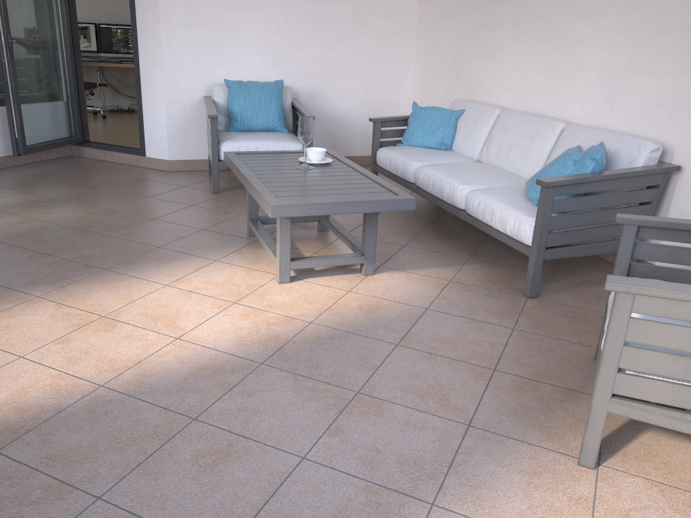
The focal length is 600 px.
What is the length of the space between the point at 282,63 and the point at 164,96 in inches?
41.2

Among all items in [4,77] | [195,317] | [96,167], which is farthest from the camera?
[96,167]

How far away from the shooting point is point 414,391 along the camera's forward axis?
214 centimetres

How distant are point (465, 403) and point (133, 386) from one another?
45.6 inches

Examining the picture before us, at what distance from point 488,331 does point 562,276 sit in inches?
35.6

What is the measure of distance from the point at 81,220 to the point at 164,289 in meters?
1.31

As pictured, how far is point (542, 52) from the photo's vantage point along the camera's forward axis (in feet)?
13.0

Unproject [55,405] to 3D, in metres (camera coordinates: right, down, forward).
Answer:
(-0.95, 0.48, 1.97)

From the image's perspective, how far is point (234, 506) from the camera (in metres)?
1.59

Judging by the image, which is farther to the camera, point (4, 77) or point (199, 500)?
point (4, 77)

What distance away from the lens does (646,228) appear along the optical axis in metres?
2.23

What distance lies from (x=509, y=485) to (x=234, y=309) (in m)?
1.45

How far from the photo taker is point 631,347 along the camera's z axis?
1.64m

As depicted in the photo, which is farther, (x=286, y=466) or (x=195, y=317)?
(x=195, y=317)

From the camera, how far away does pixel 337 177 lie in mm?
3218

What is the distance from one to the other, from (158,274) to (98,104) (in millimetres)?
7255

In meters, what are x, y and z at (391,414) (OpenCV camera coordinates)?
(0.15, 0.52, 2.01)

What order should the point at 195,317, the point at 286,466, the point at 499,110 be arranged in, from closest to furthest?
1. the point at 286,466
2. the point at 195,317
3. the point at 499,110

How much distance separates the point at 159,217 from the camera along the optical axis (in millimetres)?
3953

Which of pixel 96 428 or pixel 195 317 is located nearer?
pixel 96 428

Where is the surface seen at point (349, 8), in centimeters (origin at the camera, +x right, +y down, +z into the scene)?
(3, -221, 526)

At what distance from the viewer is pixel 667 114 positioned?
3.09 meters

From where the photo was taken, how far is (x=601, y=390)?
1.71m
